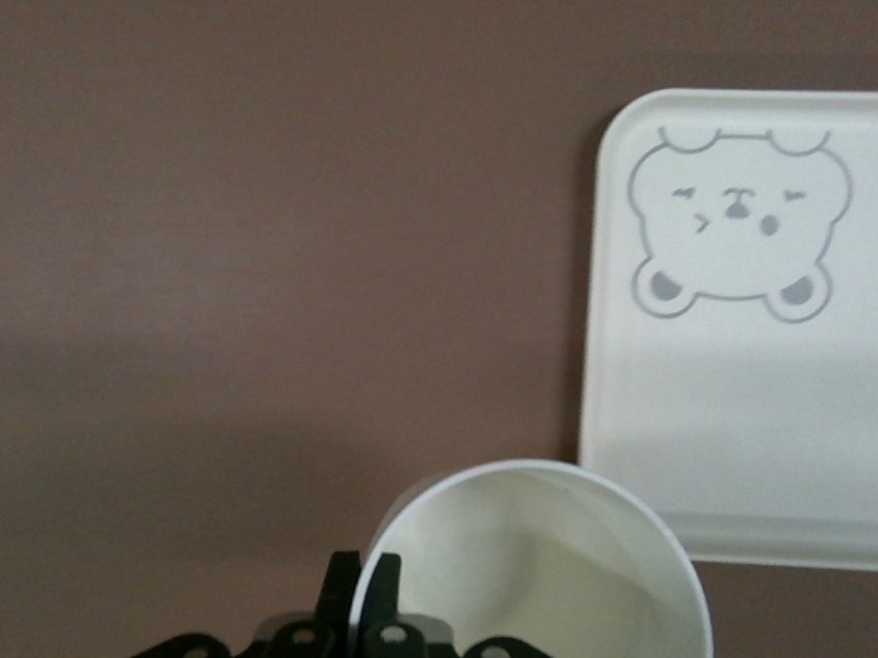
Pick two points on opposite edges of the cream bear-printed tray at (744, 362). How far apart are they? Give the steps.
True size ≈ 22.3 cm
Opposite edges: (743, 91), (743, 561)
Size in the image = 561 - 91 = 470 px
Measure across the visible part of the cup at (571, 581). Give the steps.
True size ≈ 8.2 cm
Opposite edges: (385, 521), (709, 626)
Size in the image = √((709 - 385)² + (626 - 521)²) = 341 px
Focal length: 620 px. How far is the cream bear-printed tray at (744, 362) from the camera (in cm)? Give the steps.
Depth = focal length × true size / size in the image = 620 × 22.3 / 470 = 29.4 cm
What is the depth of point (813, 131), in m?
0.288
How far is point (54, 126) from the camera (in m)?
0.313
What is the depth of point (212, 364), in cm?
31.8
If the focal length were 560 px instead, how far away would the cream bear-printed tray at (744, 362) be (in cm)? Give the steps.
Depth = focal length × true size / size in the image = 560 × 22.3 / 470 = 26.6 cm
